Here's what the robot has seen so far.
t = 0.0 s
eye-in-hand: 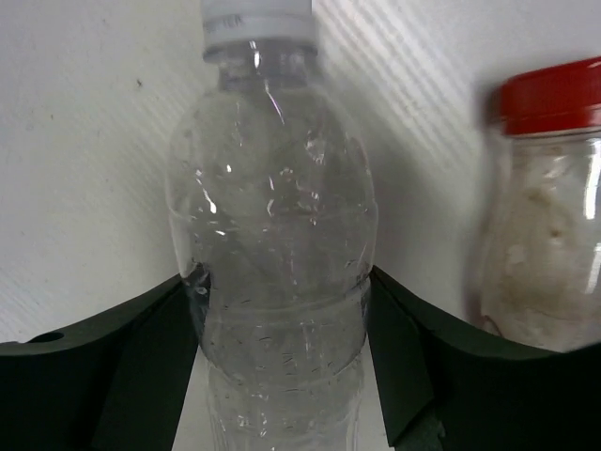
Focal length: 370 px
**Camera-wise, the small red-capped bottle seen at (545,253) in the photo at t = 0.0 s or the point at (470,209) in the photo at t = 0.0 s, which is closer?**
the small red-capped bottle seen at (545,253) in the photo at t = 0.0 s

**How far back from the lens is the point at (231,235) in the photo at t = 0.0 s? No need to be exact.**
roughly 125 mm

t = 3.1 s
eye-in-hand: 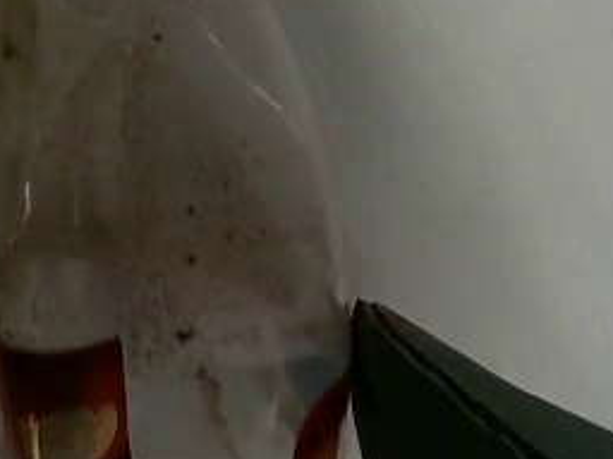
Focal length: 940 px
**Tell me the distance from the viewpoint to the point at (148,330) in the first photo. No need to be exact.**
roughly 90 mm

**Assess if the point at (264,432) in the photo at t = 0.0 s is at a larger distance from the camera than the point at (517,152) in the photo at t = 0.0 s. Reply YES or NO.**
YES

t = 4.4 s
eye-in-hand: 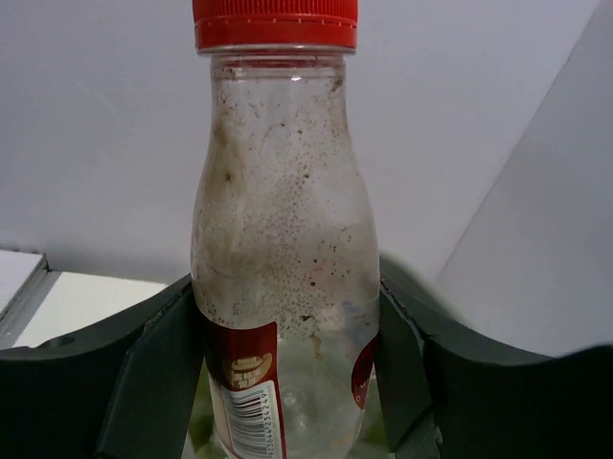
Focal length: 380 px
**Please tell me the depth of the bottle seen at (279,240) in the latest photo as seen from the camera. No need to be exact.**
roughly 96 mm

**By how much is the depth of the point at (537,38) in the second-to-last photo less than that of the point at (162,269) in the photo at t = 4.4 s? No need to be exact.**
517 mm

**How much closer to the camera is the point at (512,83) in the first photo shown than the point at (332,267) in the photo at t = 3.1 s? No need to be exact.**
34 mm

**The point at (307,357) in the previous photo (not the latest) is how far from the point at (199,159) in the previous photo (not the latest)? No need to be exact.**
roughly 36 mm

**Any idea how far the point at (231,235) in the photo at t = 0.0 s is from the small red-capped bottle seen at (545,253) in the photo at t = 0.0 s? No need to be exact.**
roughly 99 mm

